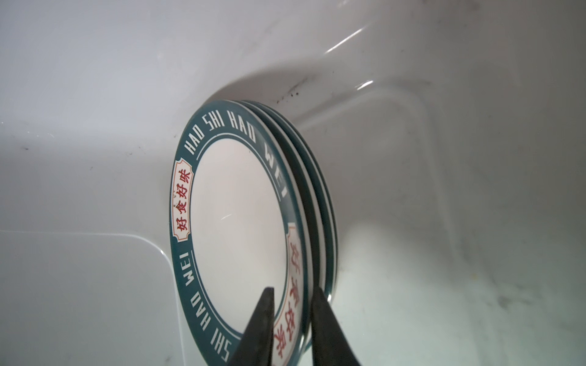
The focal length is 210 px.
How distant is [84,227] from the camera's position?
0.170 metres

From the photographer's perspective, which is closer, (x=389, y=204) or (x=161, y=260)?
(x=389, y=204)

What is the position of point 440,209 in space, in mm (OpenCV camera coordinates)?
(66, 12, 92)

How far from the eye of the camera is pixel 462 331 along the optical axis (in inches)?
3.51

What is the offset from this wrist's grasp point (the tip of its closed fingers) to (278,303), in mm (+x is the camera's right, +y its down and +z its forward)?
(-7, 15, 23)

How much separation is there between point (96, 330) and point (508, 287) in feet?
0.878

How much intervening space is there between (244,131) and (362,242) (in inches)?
3.49

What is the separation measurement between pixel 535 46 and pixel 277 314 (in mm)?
153

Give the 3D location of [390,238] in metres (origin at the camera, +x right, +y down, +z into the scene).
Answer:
(0.051, 0.028, 0.106)

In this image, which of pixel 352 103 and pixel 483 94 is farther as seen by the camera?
pixel 352 103

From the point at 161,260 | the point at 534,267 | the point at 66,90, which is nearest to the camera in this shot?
the point at 534,267

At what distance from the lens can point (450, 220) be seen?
0.090 meters

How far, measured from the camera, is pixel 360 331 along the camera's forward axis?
0.118 meters

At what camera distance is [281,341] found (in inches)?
4.21

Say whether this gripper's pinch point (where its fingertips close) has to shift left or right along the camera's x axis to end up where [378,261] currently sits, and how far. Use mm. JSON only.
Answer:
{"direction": "right", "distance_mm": 47}

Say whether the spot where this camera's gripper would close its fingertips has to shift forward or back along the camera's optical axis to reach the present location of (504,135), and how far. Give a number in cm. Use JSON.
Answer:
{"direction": "back", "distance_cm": 1.7}

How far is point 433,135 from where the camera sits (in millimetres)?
91

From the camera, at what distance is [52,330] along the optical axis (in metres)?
0.150

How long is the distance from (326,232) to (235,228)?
0.273 feet

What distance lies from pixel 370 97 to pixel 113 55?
5.40 inches

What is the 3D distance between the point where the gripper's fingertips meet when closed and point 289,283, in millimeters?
6

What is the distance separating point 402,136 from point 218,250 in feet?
0.508

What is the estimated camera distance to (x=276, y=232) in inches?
4.96

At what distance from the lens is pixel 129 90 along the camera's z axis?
0.139 meters

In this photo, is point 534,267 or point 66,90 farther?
point 66,90

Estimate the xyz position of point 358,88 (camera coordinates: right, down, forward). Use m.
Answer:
(0.035, -0.045, 0.109)

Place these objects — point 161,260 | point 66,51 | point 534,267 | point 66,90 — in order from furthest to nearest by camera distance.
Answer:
point 161,260, point 66,90, point 66,51, point 534,267
